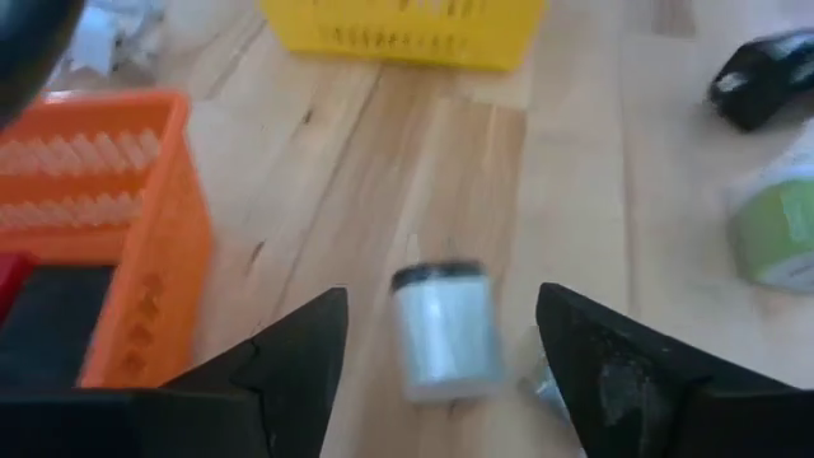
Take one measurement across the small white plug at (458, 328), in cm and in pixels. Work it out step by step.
Actual span ~ 2.7 cm
Endpoints: (398, 337), (495, 324)
Span in the image = sqrt((495 - 398)**2 + (337 - 324)**2) = 98 px
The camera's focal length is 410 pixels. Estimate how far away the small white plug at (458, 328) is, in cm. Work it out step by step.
Depth = focal length * actual span / span in the image = 410 * 2.7 / 98 = 11.3 cm
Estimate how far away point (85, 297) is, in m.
0.128
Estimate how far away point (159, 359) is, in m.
0.113
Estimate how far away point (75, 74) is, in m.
0.221
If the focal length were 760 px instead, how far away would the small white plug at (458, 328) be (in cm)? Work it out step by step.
Depth = focal length * actual span / span in the image = 760 * 2.7 / 98 = 20.9 cm
